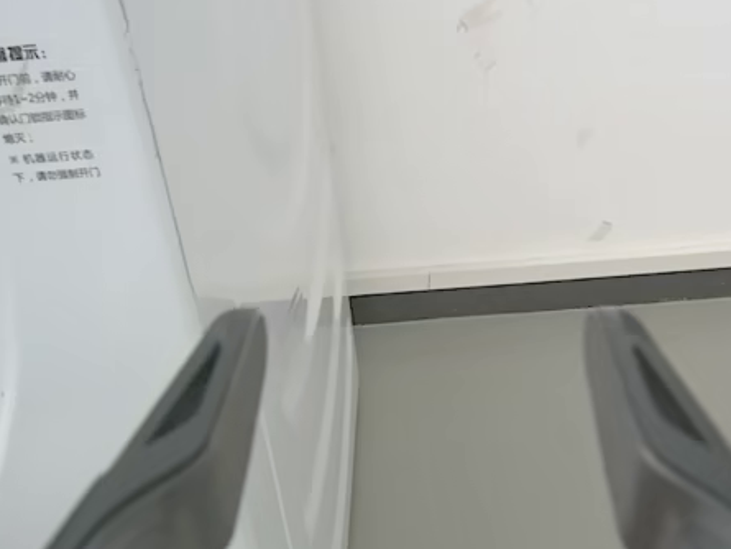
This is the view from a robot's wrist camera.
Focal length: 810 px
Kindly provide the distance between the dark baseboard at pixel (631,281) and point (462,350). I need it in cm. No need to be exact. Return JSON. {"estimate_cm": 23}
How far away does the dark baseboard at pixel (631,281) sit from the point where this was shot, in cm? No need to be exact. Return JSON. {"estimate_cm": 99}
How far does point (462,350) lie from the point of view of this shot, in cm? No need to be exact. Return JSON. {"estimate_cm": 97}
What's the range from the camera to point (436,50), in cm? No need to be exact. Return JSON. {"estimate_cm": 87}
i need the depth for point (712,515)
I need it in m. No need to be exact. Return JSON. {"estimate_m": 0.08}
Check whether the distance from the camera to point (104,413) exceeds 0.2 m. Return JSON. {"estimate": true}
